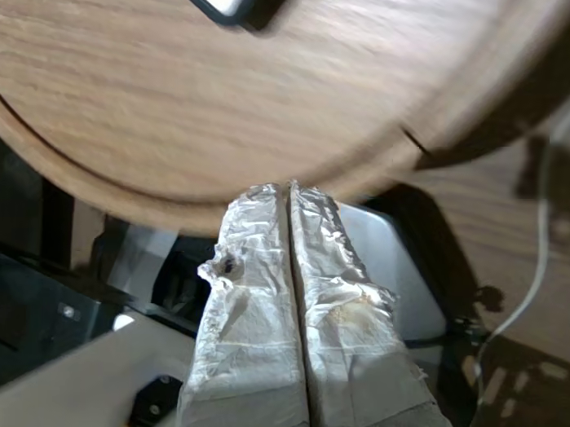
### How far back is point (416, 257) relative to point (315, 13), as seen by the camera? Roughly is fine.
409 mm

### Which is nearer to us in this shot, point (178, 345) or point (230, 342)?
Point (230, 342)

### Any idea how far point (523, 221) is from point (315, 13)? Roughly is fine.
689 mm

